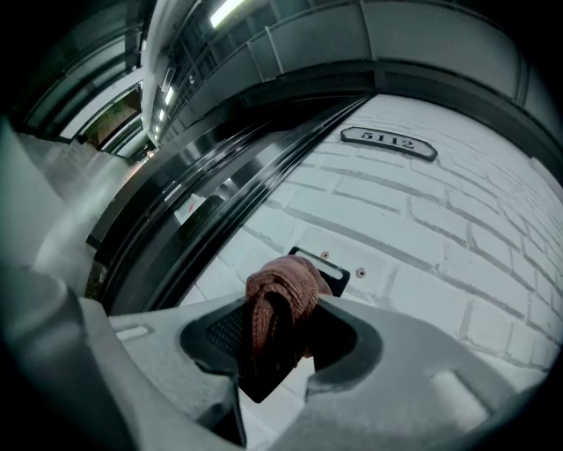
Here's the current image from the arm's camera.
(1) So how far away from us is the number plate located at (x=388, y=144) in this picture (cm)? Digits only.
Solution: 24.7
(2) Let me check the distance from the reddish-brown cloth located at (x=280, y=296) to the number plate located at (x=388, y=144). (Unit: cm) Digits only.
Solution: 39.7
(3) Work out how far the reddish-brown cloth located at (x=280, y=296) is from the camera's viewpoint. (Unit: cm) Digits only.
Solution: 7.2
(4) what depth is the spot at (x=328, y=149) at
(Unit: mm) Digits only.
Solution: 305
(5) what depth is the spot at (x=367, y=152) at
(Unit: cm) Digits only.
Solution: 25.9
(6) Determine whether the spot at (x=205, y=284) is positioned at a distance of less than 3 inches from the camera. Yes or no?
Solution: no
